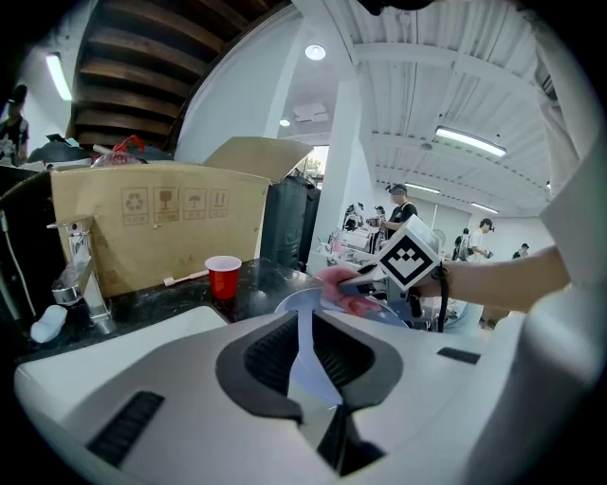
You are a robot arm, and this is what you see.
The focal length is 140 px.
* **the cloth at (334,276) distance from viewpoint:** 29.2 cm
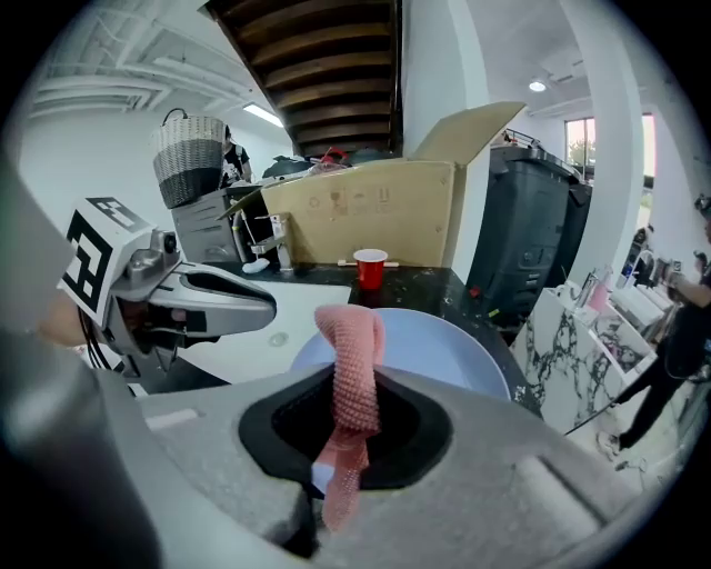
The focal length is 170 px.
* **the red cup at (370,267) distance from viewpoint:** 35.7 cm
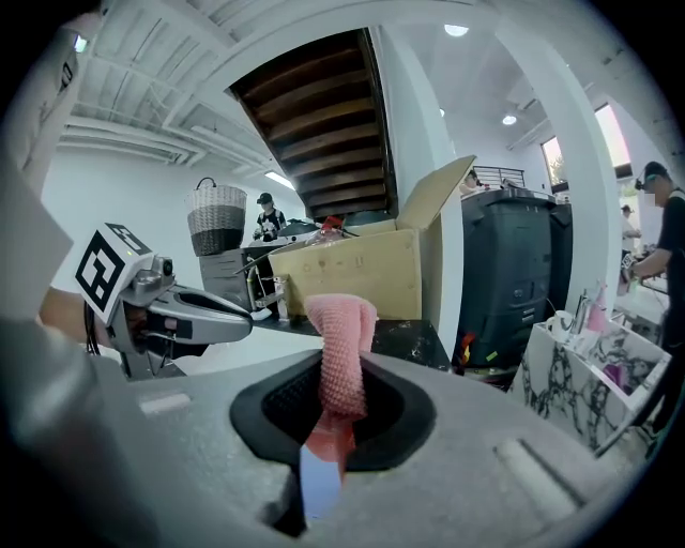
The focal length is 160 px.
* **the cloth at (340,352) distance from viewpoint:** 8.0 cm
